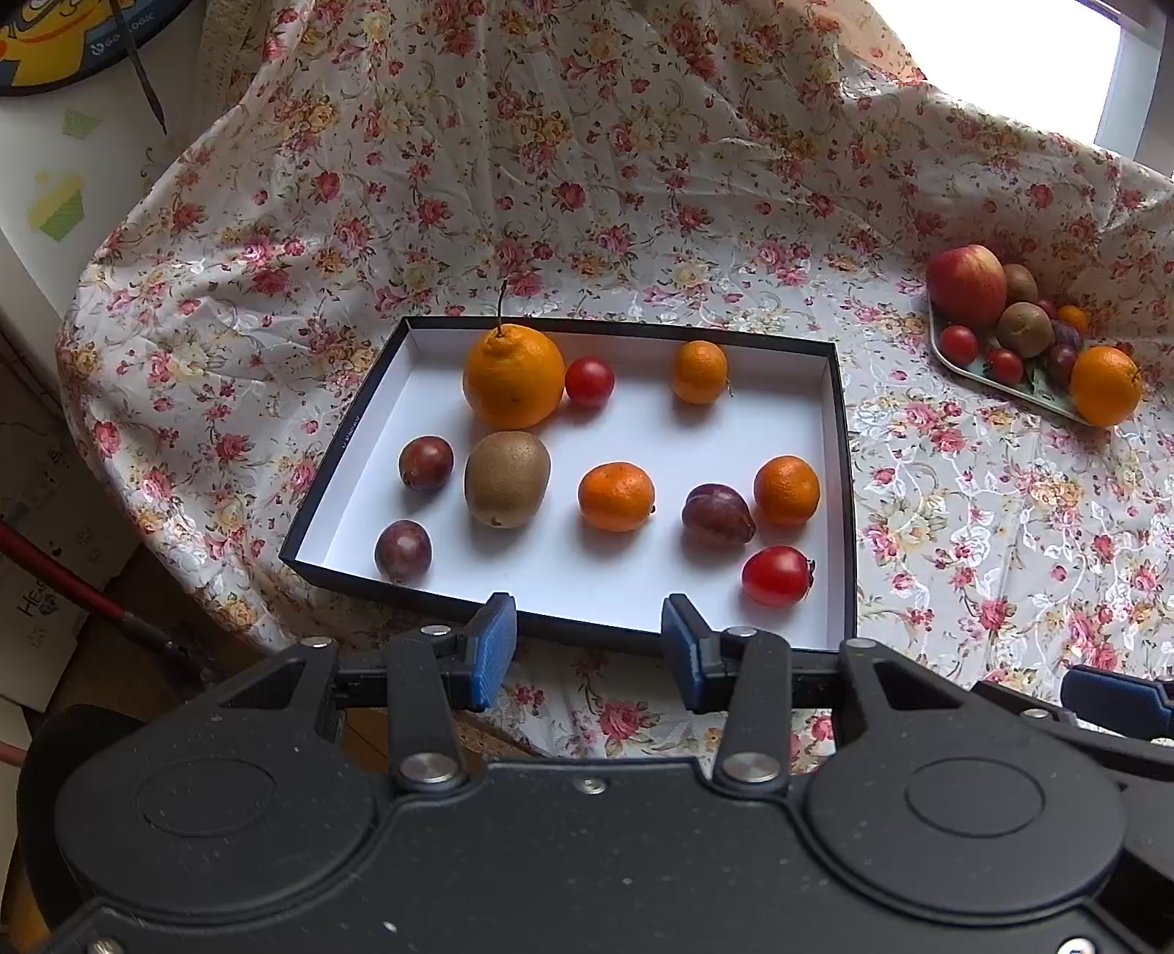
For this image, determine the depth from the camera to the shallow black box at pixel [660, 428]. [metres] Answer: 0.36 m.
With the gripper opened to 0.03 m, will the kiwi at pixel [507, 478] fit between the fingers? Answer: No.
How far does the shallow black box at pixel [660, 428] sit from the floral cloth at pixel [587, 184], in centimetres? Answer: 23 cm.
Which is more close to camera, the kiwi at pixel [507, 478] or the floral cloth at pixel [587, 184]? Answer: The kiwi.
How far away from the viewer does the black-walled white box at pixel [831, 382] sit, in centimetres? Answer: 34 cm.
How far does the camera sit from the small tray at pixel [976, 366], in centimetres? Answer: 37 cm.
